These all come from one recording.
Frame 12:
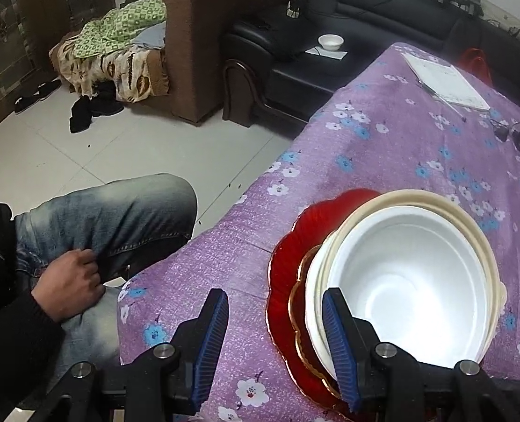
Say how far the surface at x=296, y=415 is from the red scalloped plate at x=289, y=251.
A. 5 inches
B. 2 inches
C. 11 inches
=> A
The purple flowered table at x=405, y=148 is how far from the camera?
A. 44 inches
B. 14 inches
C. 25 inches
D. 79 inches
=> B
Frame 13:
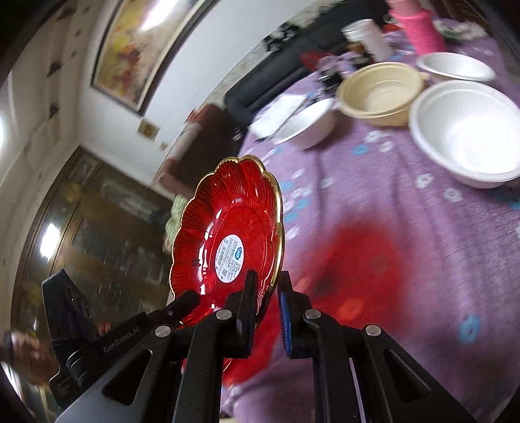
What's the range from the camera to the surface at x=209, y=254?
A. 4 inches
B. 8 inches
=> B
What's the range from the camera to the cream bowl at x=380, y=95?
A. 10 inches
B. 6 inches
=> A
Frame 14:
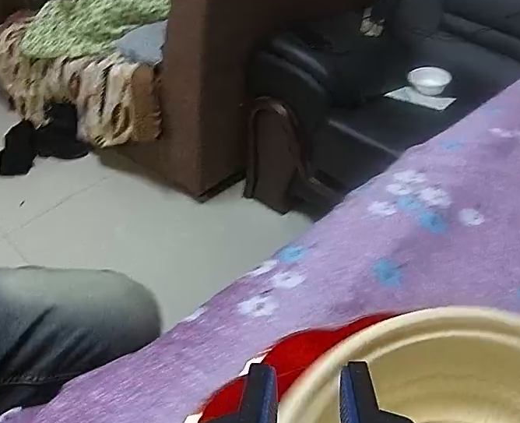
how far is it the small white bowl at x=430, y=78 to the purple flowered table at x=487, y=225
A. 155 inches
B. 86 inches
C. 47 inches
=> C
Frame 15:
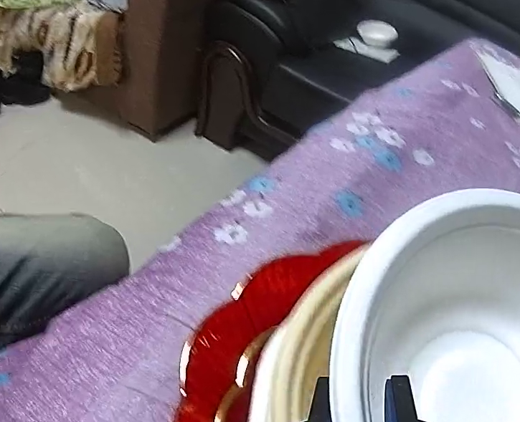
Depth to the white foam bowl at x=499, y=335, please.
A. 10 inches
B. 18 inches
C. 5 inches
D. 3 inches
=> C
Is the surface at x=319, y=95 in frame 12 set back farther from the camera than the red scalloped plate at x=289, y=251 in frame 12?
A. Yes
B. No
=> A
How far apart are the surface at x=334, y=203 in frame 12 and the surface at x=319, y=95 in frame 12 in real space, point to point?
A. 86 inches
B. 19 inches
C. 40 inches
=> C
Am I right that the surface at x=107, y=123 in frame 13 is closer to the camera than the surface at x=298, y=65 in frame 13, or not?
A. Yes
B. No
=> B
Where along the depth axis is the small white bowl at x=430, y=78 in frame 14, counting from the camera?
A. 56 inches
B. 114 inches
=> A
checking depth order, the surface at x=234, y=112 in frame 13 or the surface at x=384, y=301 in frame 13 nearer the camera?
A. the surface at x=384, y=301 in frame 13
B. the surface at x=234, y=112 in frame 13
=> A
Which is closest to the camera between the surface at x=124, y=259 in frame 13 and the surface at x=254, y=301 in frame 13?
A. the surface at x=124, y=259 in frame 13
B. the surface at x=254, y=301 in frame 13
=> B
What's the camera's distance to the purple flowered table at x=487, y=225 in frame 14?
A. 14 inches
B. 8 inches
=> A
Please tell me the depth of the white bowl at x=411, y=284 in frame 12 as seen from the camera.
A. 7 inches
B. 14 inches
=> A
